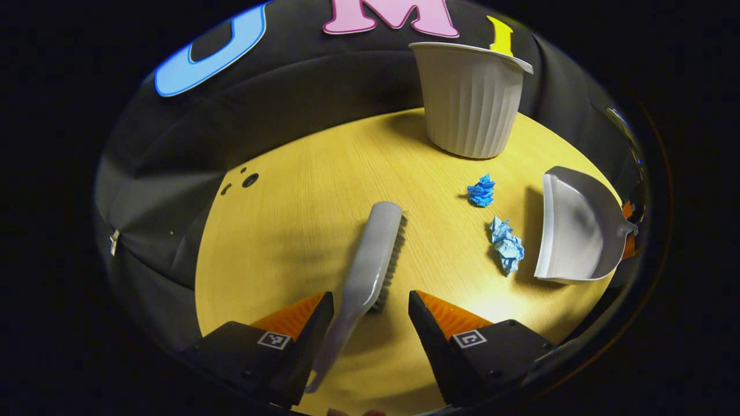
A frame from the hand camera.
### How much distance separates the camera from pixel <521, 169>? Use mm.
273

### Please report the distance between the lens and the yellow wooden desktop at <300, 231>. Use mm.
268

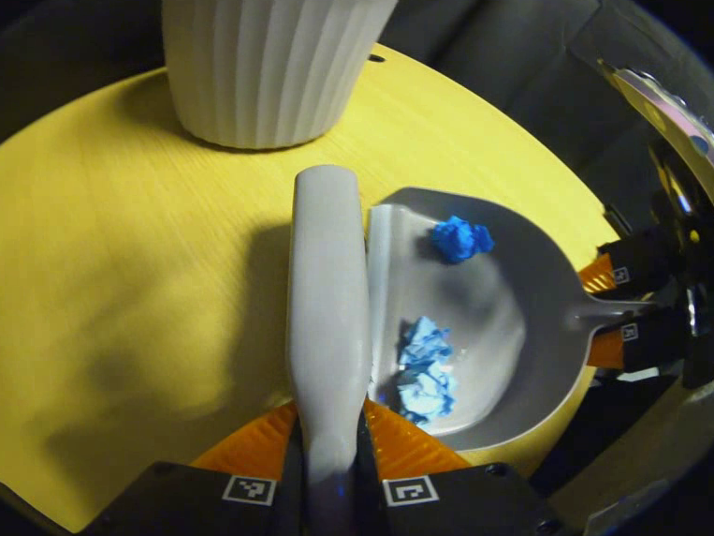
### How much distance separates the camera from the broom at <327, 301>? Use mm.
119

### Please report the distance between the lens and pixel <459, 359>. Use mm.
195

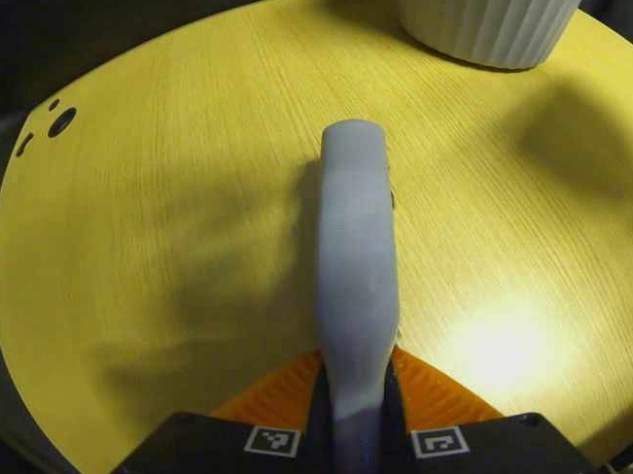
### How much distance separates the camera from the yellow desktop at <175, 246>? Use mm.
187

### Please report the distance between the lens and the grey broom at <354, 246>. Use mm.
119

